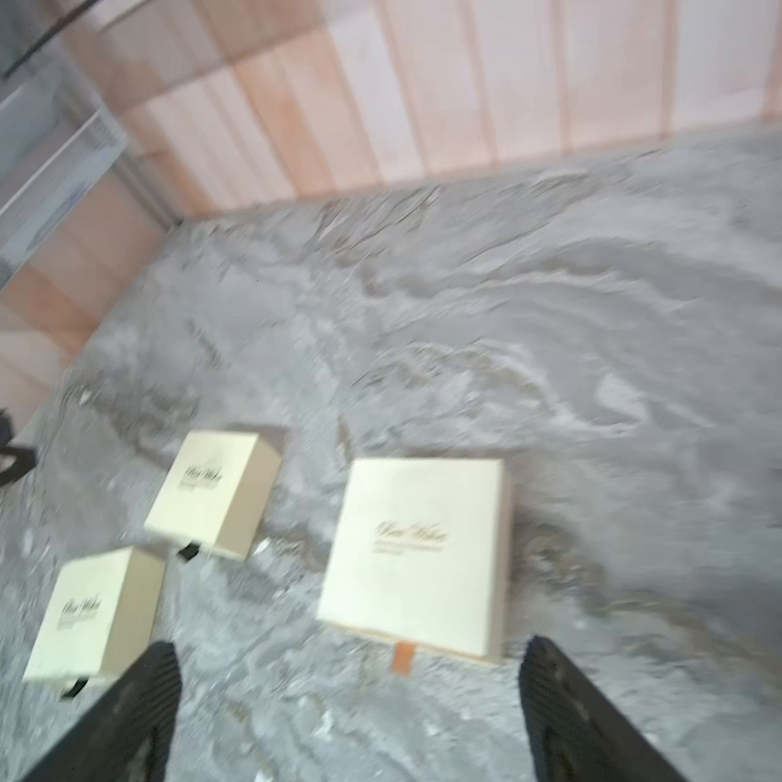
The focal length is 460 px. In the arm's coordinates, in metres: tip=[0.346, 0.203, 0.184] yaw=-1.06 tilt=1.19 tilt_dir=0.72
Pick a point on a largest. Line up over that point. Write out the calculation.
Largest: at (417, 555)
Going straight down, the gripper lands at: (522, 744)
Gap right in the picture ≈ -0.031 m
Gap up in the picture ≈ 0.076 m
Picture right, in the arm's axes = (cos(yaw), sin(yaw)) = (cos(-1.06), sin(-1.06)) = (0.489, -0.872)
Picture up, in the arm's axes = (-sin(yaw), cos(yaw)) = (0.872, 0.489)
Move = gap right × picture right + gap up × picture up = -0.031 × (0.489, -0.872) + 0.076 × (0.872, 0.489) = (0.051, 0.064) m
Goal = tip + move = (0.346, 0.203) + (0.051, 0.064) = (0.397, 0.267) m
Length of the move = √(0.051² + 0.064²) = 0.082 m
Lined up already (within 0.02 m)? 0.082 ≥ 0.02, so no
